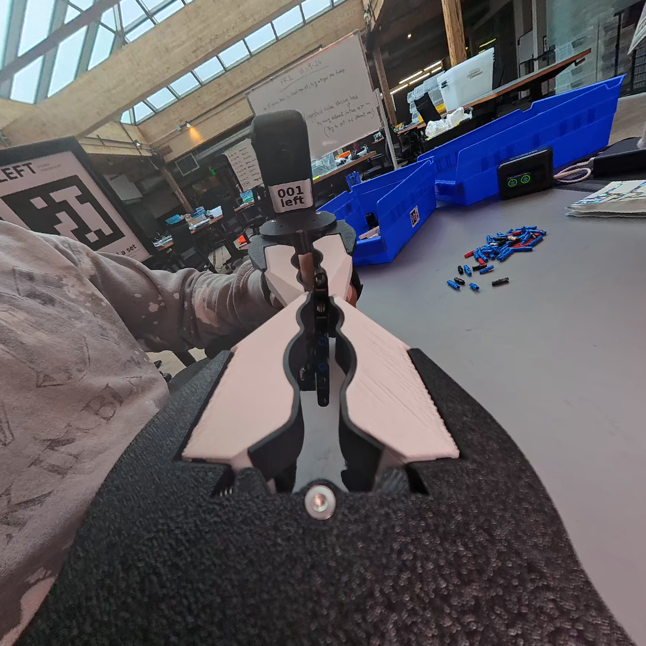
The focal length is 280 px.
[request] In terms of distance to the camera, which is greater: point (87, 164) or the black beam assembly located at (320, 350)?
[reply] point (87, 164)
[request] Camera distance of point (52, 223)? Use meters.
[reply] 0.605 m
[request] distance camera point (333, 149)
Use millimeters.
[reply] 2272 mm
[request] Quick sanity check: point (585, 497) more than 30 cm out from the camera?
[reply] no
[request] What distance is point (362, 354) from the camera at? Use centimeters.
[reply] 9.3 cm
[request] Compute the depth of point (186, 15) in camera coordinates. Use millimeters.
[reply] 3941 mm
